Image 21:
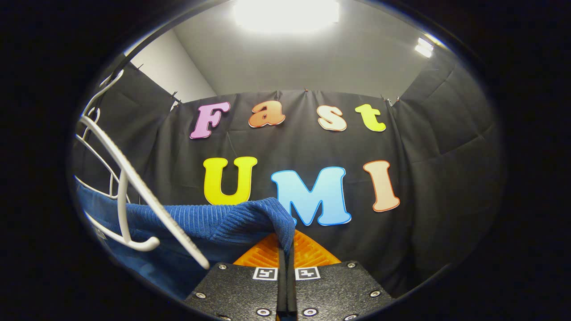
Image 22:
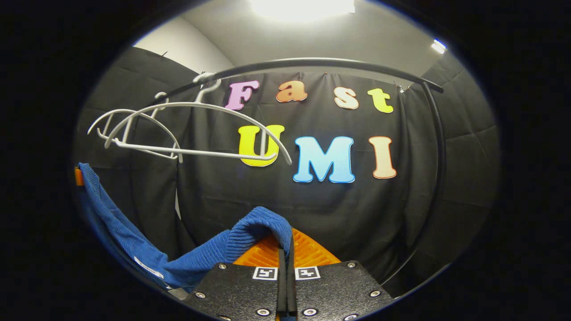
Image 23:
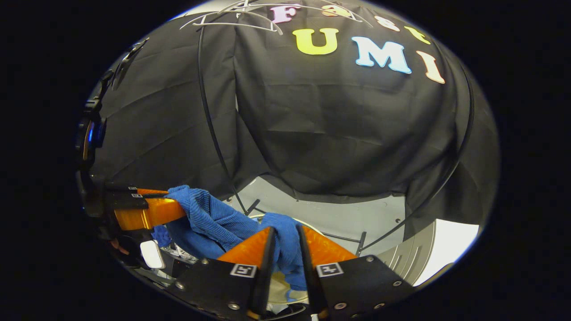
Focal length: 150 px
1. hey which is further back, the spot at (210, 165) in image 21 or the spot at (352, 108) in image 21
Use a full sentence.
For the spot at (210, 165) in image 21 versus the spot at (352, 108) in image 21, the deeper object is the spot at (352, 108) in image 21.
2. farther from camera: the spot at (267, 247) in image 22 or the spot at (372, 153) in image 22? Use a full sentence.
Comparing how far the spot at (267, 247) in image 22 and the spot at (372, 153) in image 22 are from the camera, the farther is the spot at (372, 153) in image 22.
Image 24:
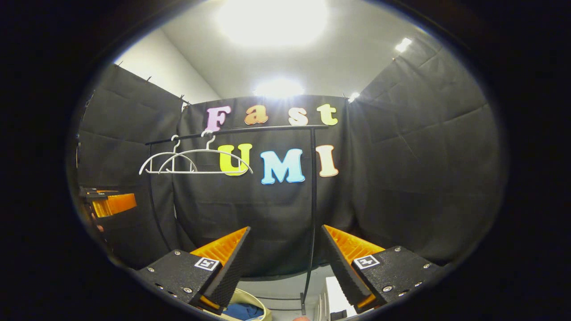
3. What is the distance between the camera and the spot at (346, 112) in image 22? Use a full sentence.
The spot at (346, 112) in image 22 has a depth from the camera of 82.2 centimeters.
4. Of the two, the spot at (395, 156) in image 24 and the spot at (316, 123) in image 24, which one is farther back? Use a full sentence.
Out of the spot at (395, 156) in image 24 and the spot at (316, 123) in image 24, the one further from the camera is the spot at (316, 123) in image 24.
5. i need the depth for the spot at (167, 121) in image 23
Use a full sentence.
The spot at (167, 121) in image 23 sits 59.3 centimeters from the camera.
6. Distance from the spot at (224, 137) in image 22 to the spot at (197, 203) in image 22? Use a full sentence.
The distance from the spot at (197, 203) in image 22 to the spot at (224, 137) in image 22 is 56.2 centimeters.
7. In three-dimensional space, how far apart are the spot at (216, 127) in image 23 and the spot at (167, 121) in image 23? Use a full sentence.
The vector from the spot at (216, 127) in image 23 to the spot at (167, 121) in image 23 has a length of 36.7 centimeters.
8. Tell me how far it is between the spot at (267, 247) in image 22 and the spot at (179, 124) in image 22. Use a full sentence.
The straight-line distance between the spot at (267, 247) in image 22 and the spot at (179, 124) in image 22 is 112.8 centimeters.
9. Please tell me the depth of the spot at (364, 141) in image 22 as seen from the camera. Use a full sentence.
The estimated depth of the spot at (364, 141) in image 22 from the camera is 76.7 centimeters.
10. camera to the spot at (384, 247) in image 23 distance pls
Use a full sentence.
The z-distance from the camera to the spot at (384, 247) in image 23 is 66.7 centimeters.
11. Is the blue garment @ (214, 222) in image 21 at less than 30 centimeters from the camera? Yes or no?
yes
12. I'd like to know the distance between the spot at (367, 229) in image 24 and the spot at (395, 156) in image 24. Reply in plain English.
Straight-line distance, the spot at (367, 229) in image 24 to the spot at (395, 156) in image 24: 60.5 centimeters.
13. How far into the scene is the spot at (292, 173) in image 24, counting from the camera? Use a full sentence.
The spot at (292, 173) in image 24 appears at a camera distance of 114.0 centimeters.
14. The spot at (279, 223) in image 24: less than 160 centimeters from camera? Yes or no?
yes
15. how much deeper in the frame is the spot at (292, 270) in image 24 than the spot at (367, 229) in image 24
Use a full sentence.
The spot at (292, 270) in image 24 sits deeper in the scene than the spot at (367, 229) in image 24, by 22.5 centimeters.
